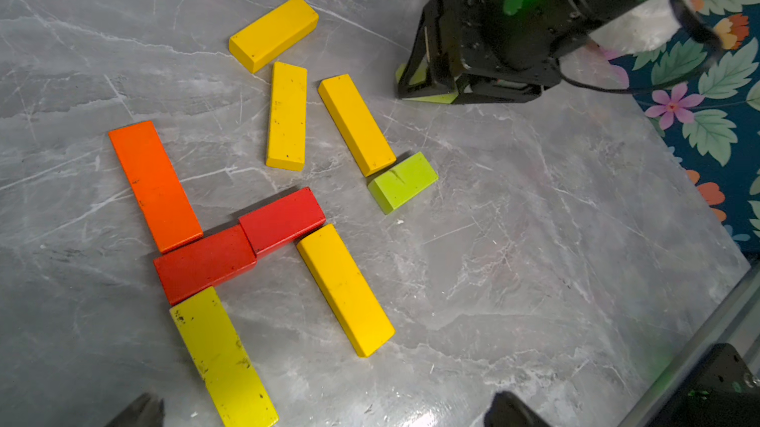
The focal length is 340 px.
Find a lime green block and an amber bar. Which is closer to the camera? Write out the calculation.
Lime green block: pixel (402, 181), depth ≈ 29.4 cm
Amber bar: pixel (345, 288), depth ≈ 24.6 cm
Comparison: 24.6 < 29.4
Answer: amber bar
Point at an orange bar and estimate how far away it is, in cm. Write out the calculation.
Location: (154, 186)
Edges: (129, 126), (182, 245)
Apparent size = √((182 − 129)² + (245 − 126)²) = 130 px
Physical size ≈ 9.0 cm
Depth = focal length × physical size / apparent size = 340 × 9.0 / 130 = 23.5 cm
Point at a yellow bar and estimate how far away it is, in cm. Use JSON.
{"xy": [224, 368], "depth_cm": 20.7}
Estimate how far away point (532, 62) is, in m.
0.239
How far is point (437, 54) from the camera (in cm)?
25.6
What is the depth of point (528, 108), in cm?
40.6
